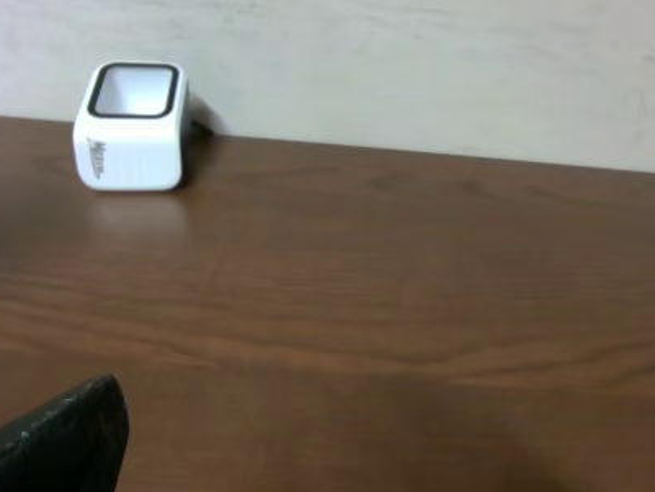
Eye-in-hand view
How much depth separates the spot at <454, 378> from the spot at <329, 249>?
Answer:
0.115 meters.
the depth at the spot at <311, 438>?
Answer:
0.282 meters.
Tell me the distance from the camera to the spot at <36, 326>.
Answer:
0.355 meters.
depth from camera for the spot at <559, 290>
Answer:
0.387 meters.
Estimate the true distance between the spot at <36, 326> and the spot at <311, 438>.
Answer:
0.194 meters.
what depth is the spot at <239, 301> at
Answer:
0.376 meters.
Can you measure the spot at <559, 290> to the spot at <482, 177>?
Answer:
0.192 meters.
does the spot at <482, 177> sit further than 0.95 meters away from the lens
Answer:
No.
